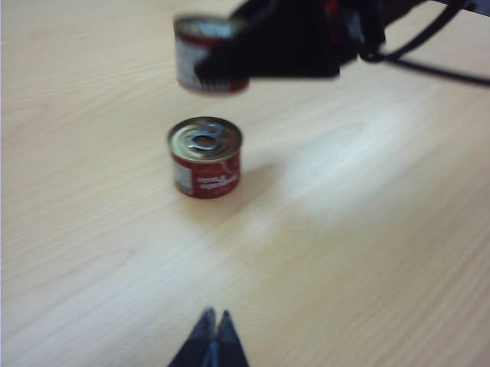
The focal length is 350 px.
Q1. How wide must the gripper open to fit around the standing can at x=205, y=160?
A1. approximately 48 mm

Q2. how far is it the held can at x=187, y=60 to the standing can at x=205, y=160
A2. approximately 66 mm

